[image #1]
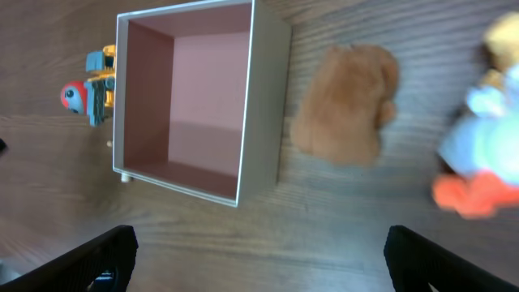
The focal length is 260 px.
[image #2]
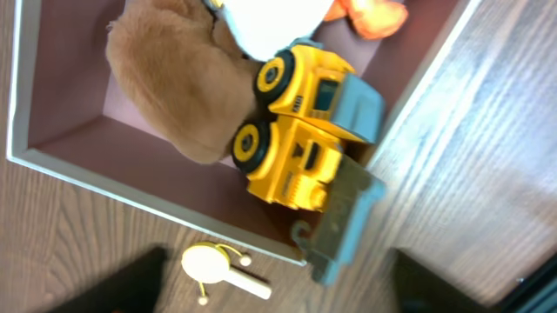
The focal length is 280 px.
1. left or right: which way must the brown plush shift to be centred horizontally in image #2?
right
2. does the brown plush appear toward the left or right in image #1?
right
